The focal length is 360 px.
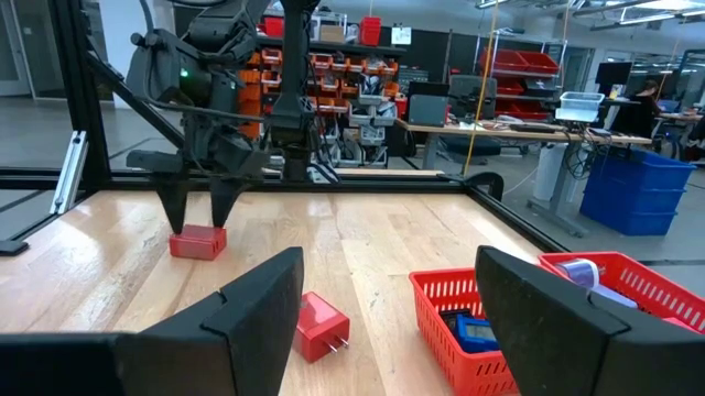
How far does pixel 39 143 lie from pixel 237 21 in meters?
3.77

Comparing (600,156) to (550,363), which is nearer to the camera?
(550,363)

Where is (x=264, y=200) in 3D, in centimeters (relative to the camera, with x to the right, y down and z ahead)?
(-16.7, 0.3, 66.4)

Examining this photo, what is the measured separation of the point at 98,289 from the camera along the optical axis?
1.252 feet

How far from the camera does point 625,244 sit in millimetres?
2594

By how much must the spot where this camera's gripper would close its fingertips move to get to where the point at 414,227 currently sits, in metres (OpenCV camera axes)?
(0.090, 0.028, 0.485)

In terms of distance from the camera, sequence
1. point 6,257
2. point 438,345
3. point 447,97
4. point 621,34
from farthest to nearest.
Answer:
point 621,34
point 447,97
point 6,257
point 438,345

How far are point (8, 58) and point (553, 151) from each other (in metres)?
6.30

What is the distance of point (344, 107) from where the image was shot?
2.29 metres

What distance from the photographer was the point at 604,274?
0.41 meters

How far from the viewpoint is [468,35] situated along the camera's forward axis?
13.491 feet

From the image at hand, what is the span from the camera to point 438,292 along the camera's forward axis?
1.165 ft

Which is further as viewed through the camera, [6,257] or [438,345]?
[6,257]

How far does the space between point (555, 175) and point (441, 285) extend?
117.84 inches

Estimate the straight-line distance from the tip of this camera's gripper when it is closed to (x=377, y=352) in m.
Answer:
0.25

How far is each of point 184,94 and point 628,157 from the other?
324.1 centimetres

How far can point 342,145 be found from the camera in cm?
240.5

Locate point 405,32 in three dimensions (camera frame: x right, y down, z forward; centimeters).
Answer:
(52.2, -168.9, 358.4)

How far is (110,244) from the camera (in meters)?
0.47

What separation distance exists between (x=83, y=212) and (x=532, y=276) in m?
0.68

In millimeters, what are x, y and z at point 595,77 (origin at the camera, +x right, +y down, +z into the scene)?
(2973, -1503, 4346)

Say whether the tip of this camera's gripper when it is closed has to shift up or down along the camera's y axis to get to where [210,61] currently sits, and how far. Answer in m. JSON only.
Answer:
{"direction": "up", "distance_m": 0.181}

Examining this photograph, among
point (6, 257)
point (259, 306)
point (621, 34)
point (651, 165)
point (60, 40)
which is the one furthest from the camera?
point (621, 34)

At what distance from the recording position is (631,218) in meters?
2.71

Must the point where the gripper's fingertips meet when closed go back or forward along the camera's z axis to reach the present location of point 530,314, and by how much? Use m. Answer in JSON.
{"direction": "back", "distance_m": 0.031}

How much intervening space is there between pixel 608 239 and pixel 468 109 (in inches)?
57.25

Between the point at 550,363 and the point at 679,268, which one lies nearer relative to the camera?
the point at 550,363
